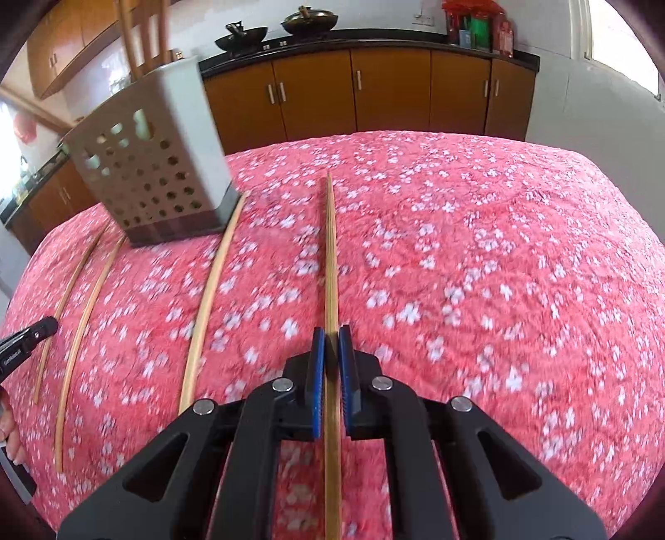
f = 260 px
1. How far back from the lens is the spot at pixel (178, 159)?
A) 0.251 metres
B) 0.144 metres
B)
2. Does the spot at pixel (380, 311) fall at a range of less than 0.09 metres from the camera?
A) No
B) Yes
A)
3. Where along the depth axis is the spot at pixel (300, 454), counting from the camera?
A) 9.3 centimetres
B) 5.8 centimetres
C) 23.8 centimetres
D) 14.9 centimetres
A)
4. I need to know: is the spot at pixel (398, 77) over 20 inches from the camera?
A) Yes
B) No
A)
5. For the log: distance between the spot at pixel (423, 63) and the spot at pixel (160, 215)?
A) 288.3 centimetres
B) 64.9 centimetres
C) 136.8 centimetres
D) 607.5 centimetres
C)
